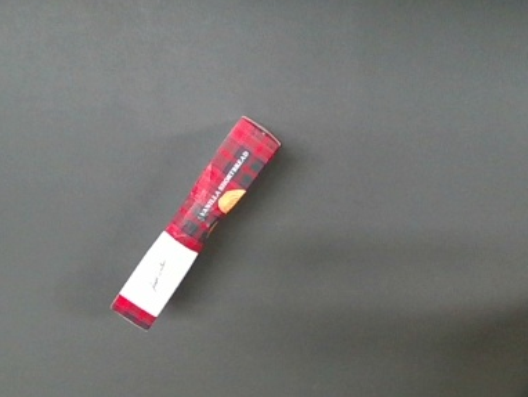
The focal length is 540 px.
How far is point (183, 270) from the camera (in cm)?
48.7
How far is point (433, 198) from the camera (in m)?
0.553
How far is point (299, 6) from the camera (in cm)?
50.5
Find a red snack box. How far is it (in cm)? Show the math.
Location: (196, 223)
Edge pixels: (127, 318), (263, 127)
Size in pixels = √((263 − 127)² + (318 − 127)²) = 234 px
Physical size ≈ 21.7 cm
Depth = focal length × physical size ÷ size in pixels = 540 × 21.7 ÷ 234 = 50.1 cm
